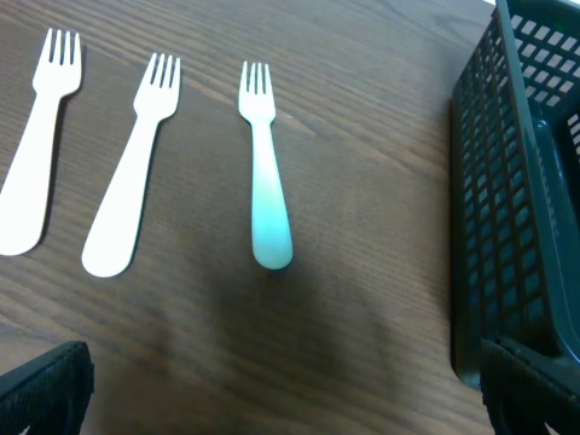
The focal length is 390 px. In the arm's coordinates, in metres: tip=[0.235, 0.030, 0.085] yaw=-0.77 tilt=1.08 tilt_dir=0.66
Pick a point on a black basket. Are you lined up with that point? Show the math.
Black basket: pixel (563, 125)
Spot straight below the gripper: (234, 416)
Gap right in the image: about 0.262 m
Gap up in the image: about 0.237 m
Image right, in the arm's axes = (cos(yaw), sin(yaw)) = (cos(-0.77), sin(-0.77)) = (0.718, -0.696)
Image up, in the arm's axes = (-sin(yaw), cos(yaw)) = (0.696, 0.718)
Move = gap right * image right + gap up * image up = 0.262 * (0.718, -0.696) + 0.237 * (0.696, 0.718) = (0.353, -0.012) m
New position = tip + move = (0.235, 0.030) + (0.353, -0.012) = (0.588, 0.018) m
Length of the move = sqrt(0.353^2 + (-0.012)^2) = 0.353 m
Lined up (within 0.02 m)? 0.353 >= 0.02, so no
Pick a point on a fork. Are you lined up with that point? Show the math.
Fork: pixel (16, 225)
Spot straight below the gripper: (234, 416)
Gap right in the image: about -0.116 m
Gap up in the image: about 0.078 m
Image right, in the arm's axes = (cos(yaw), sin(yaw)) = (cos(-0.77), sin(-0.77)) = (0.718, -0.696)
Image up, in the arm's axes = (-sin(yaw), cos(yaw)) = (0.696, 0.718)
Move = gap right * image right + gap up * image up = -0.116 * (0.718, -0.696) + 0.078 * (0.696, 0.718) = (-0.029, 0.137) m
New position = tip + move = (0.235, 0.030) + (-0.029, 0.137) = (0.206, 0.167) m
Length of the move = sqrt((-0.029)^2 + 0.137^2) = 0.140 m
Lined up (within 0.02 m)? 0.140 >= 0.02, so no
